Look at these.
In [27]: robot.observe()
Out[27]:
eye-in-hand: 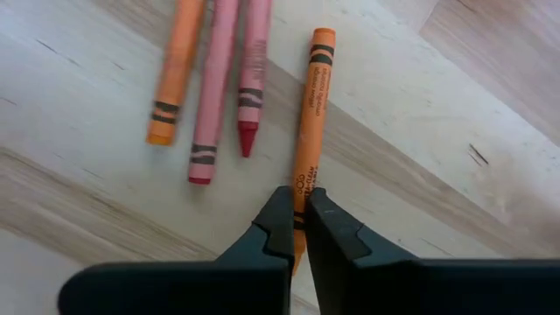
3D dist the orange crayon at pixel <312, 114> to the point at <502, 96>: 8.5 centimetres
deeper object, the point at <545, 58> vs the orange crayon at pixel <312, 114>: The point at <545, 58>
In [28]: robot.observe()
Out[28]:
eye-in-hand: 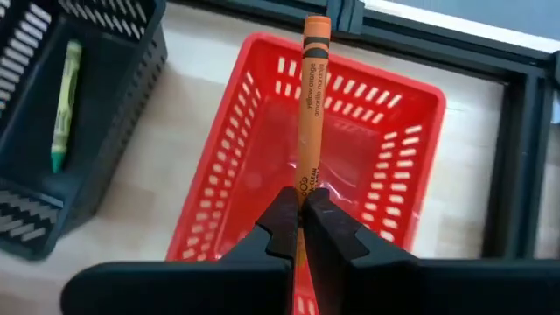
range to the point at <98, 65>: 20.8 centimetres
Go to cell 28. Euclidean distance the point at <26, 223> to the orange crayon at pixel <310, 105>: 17.2 centimetres
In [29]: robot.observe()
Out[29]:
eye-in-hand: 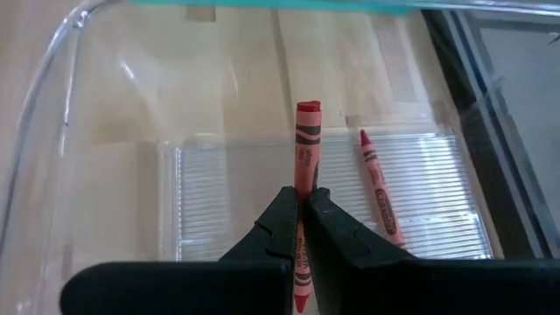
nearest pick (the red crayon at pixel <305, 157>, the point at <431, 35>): The red crayon at pixel <305, 157>
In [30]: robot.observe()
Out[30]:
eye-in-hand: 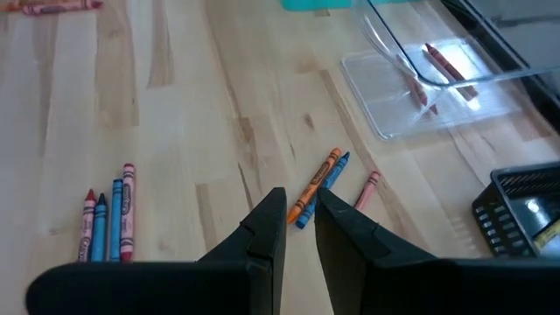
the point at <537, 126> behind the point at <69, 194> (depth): 7.5 centimetres
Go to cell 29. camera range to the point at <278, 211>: 8.4 centimetres
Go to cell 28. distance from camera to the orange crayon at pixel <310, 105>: 9.9 centimetres
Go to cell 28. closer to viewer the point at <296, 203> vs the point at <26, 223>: The point at <296, 203>
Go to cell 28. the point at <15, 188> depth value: 19.4 centimetres
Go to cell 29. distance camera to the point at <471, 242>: 19.5 centimetres
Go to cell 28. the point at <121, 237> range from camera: 19.6 centimetres
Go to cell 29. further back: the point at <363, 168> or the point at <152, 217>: The point at <363, 168>
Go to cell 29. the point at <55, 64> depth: 18.7 centimetres
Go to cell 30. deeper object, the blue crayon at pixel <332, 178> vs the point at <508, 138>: The point at <508, 138>
